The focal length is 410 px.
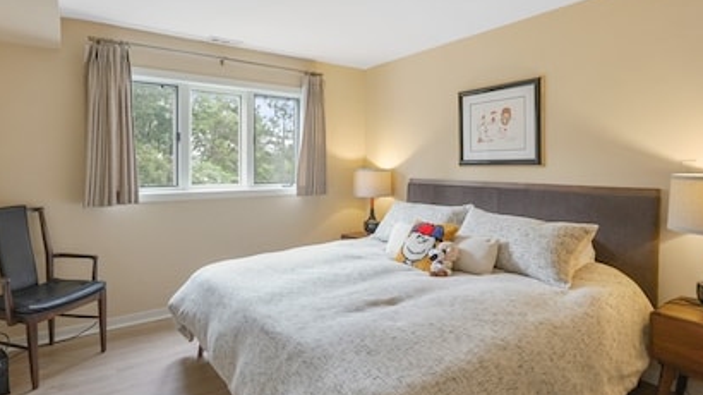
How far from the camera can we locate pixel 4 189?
9.32 ft

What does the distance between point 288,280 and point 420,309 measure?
2.55ft

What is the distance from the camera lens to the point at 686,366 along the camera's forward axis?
207 centimetres

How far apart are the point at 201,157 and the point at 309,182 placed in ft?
3.49

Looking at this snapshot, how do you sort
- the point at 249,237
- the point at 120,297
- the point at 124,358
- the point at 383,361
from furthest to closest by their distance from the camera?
the point at 249,237 > the point at 120,297 > the point at 124,358 > the point at 383,361

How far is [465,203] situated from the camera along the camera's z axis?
11.5ft

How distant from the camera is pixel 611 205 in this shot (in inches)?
103

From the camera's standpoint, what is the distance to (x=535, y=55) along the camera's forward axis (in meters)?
3.02

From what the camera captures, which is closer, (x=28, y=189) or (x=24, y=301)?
(x=24, y=301)

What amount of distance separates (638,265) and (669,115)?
0.89 meters

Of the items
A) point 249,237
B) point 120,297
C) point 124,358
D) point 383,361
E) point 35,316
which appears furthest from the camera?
point 249,237

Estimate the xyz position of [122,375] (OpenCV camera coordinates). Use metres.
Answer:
(-1.42, 1.09, 2.54)

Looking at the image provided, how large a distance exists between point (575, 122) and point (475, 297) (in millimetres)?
1579

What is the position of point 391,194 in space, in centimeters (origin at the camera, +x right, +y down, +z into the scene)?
(41, -4, 432)

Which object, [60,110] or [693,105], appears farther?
[60,110]

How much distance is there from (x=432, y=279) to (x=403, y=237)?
0.58m

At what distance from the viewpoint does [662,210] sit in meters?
2.46

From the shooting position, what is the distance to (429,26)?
3.25m

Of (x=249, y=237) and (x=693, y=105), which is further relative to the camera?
(x=249, y=237)

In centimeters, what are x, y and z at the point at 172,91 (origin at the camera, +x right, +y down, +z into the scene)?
(-158, -93, 351)

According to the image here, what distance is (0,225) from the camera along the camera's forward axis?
2603 mm

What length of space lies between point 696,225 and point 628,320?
56 cm

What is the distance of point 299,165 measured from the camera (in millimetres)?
4083
